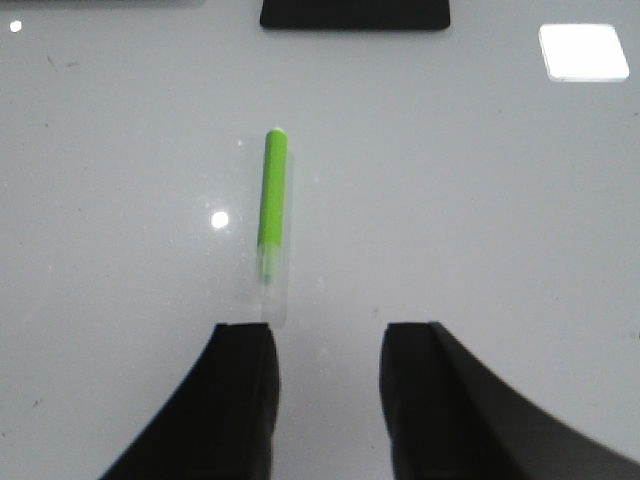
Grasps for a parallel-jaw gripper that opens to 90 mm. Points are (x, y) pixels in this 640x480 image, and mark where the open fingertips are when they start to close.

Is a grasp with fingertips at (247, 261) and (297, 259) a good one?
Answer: No

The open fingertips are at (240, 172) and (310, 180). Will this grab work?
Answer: Yes

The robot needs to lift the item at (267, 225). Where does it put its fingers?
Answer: [[248, 189], [300, 189]]

